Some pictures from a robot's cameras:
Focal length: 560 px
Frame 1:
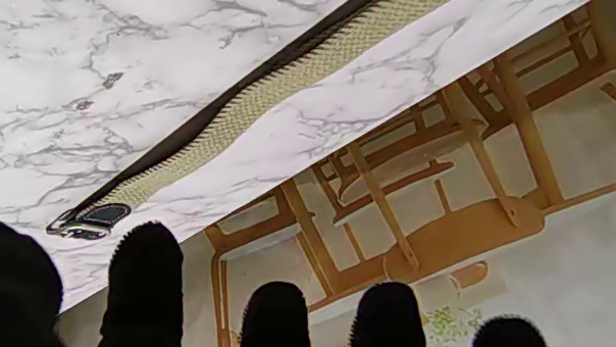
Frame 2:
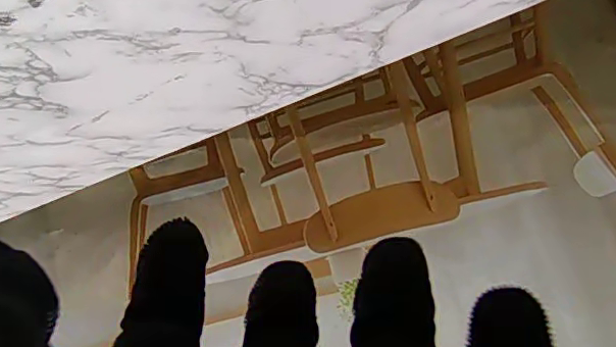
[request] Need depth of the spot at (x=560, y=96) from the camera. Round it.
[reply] around 66cm
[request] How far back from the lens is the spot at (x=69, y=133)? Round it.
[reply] around 43cm
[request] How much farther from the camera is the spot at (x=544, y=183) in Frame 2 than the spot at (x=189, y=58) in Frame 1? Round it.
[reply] 34cm
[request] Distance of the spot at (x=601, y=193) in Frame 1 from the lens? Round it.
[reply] around 62cm
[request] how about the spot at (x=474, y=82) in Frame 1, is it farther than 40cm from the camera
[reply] yes
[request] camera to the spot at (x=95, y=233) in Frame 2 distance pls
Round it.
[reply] around 72cm
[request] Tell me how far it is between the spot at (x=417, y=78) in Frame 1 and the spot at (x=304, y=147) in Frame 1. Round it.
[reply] around 11cm
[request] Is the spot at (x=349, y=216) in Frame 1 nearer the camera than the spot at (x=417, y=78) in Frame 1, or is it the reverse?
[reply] the spot at (x=417, y=78) in Frame 1
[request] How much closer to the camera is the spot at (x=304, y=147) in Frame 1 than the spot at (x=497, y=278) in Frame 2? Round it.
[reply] 13cm
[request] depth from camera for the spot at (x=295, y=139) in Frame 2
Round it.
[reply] around 70cm
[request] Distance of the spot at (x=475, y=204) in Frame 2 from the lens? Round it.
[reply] around 65cm
